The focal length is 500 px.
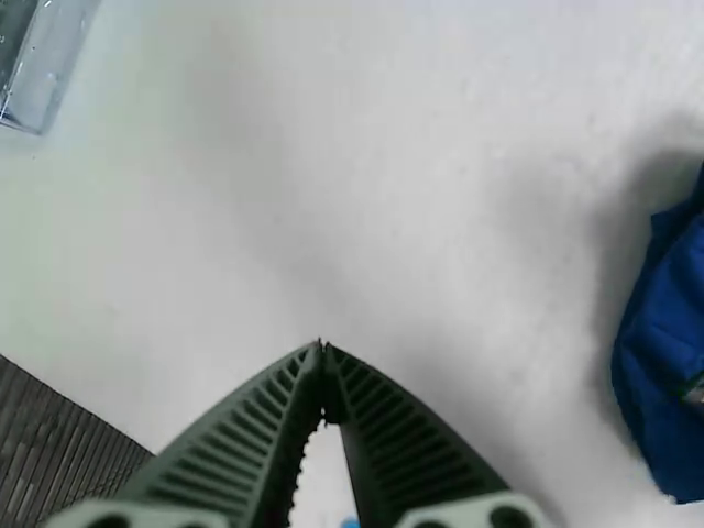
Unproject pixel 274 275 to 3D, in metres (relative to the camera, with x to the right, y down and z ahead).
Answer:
(-0.049, 0.006, 0.306)

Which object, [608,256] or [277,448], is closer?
[277,448]

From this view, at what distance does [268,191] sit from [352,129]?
6.4 centimetres

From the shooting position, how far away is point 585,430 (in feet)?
0.88

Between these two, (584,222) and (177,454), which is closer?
(177,454)

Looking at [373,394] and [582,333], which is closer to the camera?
[373,394]

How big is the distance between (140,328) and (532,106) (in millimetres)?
276

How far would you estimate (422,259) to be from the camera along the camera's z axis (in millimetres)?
286

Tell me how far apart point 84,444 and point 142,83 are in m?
1.15

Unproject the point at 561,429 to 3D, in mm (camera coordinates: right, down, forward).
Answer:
(112, 89, 269)

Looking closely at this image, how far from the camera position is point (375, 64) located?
0.29 meters

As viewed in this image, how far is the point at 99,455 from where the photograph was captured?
1.19 m

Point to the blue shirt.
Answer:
(666, 385)

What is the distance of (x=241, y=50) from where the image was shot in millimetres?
311

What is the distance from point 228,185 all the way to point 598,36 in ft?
0.74

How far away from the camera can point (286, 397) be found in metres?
0.10

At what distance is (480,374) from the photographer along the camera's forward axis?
27.9 cm

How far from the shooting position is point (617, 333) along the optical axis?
0.26 metres
